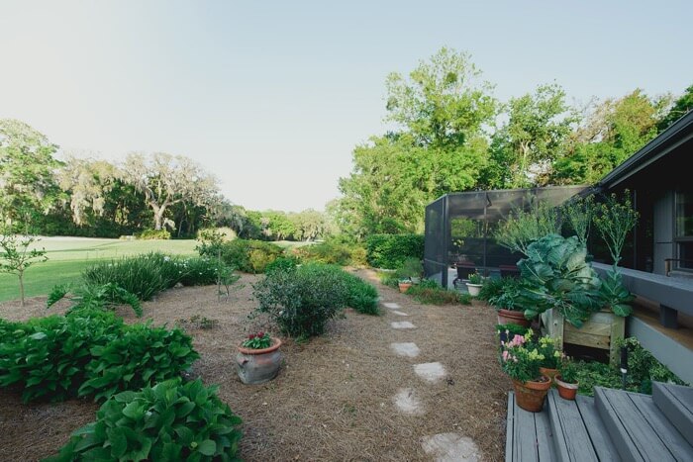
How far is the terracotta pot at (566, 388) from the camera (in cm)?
234.8
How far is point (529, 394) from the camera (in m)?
2.357
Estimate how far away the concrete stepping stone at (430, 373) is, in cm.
322.7
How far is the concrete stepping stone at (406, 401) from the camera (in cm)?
261.1
